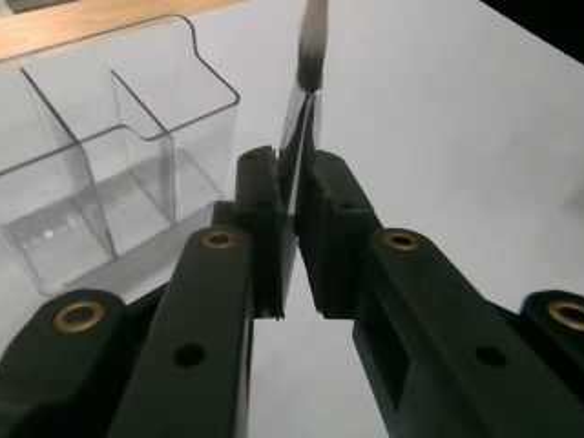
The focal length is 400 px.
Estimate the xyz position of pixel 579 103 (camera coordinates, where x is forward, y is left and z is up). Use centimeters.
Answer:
(44.5, -30.8, 12.5)

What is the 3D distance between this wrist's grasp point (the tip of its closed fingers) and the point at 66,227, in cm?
12.3

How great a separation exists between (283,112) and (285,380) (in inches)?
8.44

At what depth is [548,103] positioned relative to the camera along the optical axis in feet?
1.415

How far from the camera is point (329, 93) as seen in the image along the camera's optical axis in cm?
36.1

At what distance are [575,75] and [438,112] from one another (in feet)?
0.735

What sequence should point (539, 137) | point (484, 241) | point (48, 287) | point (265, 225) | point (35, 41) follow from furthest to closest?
point (539, 137), point (35, 41), point (484, 241), point (48, 287), point (265, 225)

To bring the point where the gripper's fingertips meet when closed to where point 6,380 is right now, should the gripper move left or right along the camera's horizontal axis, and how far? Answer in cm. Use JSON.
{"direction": "left", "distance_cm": 3.5}

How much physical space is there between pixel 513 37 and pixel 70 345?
0.589m

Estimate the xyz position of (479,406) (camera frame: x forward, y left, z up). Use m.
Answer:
(0.049, -0.022, -0.023)

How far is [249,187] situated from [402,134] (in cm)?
28.3

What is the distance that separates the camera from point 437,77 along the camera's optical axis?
412mm

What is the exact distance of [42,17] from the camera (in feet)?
1.204

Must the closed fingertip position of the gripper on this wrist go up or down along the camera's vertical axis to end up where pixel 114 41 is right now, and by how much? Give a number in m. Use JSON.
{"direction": "up", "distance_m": 0.085}

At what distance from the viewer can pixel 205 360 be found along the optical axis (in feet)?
0.176

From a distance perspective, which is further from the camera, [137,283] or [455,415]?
[137,283]

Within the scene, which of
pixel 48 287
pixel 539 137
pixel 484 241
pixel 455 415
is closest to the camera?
pixel 455 415

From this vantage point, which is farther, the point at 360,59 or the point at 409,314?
the point at 360,59

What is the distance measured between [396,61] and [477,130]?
0.357 ft

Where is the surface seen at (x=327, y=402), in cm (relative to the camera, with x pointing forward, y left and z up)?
(21.4, -1.9, -9.9)

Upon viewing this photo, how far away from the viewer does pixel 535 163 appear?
1.210 ft

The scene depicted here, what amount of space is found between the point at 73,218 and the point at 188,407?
0.517 feet

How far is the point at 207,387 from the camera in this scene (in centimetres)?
5.0

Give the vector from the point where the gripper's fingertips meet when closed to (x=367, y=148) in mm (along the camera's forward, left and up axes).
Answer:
(224, -65, 53)

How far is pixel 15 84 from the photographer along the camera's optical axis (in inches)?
6.75

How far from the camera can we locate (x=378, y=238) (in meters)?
0.083
